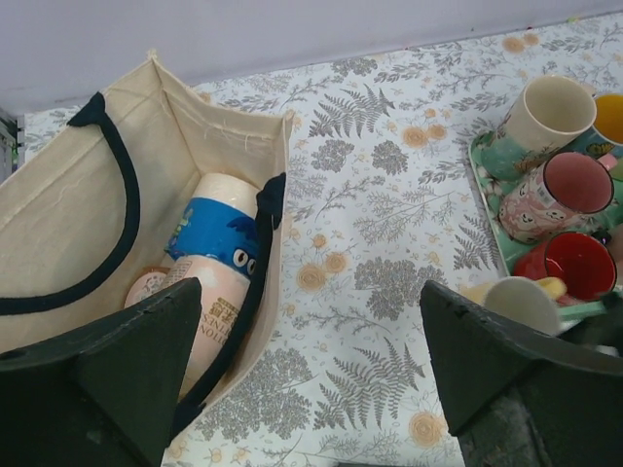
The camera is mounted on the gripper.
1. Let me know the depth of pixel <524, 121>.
Roughly 0.476 metres from the viewpoint.
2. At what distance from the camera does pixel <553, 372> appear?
The depth is 0.065 metres.
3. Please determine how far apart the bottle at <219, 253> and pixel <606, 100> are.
About 0.551 metres apart.
